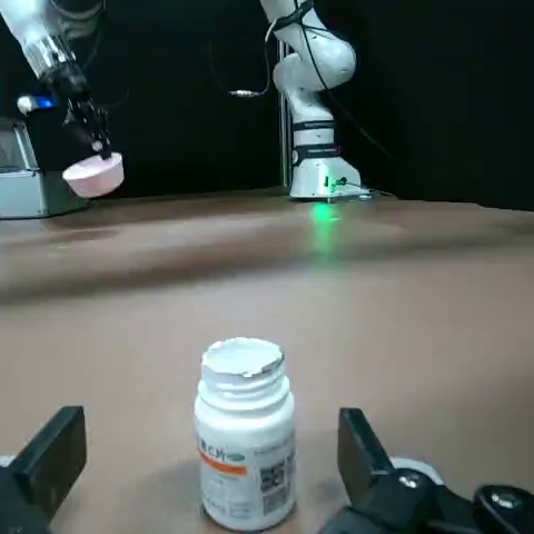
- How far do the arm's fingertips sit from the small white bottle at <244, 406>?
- 30 millimeters.
